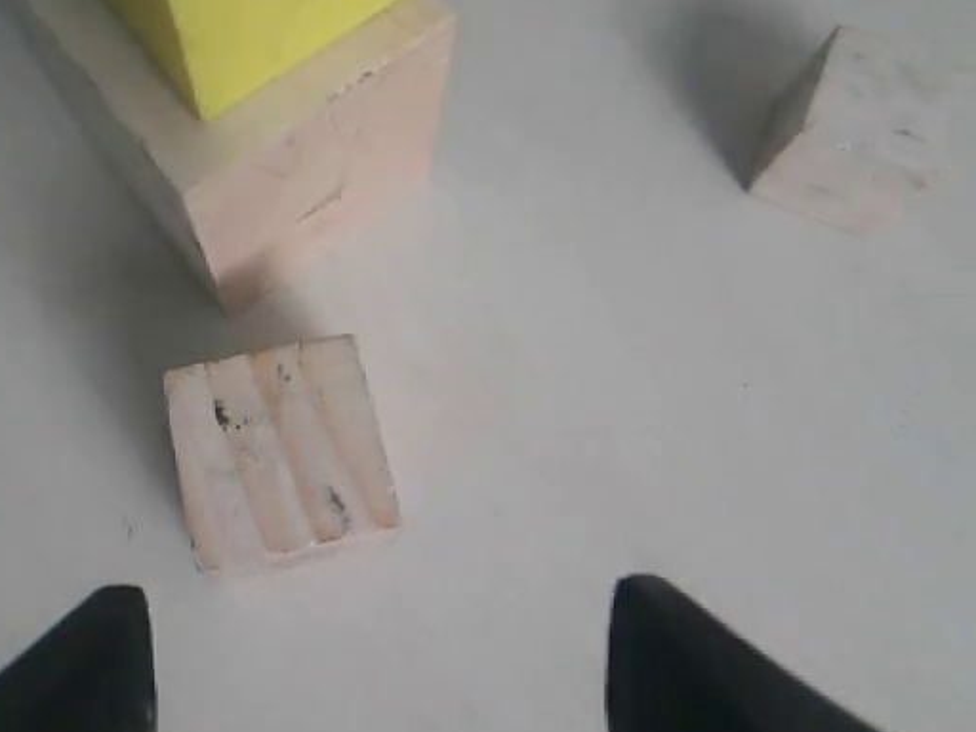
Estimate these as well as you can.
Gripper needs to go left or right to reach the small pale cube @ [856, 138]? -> right
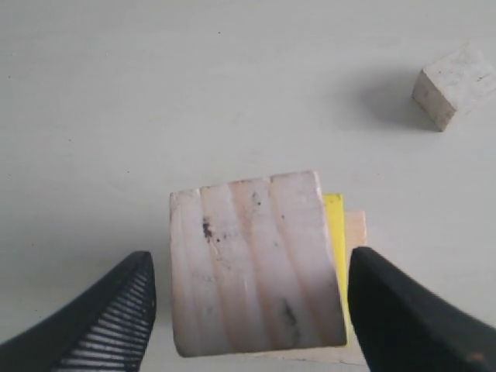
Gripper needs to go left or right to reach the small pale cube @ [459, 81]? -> right
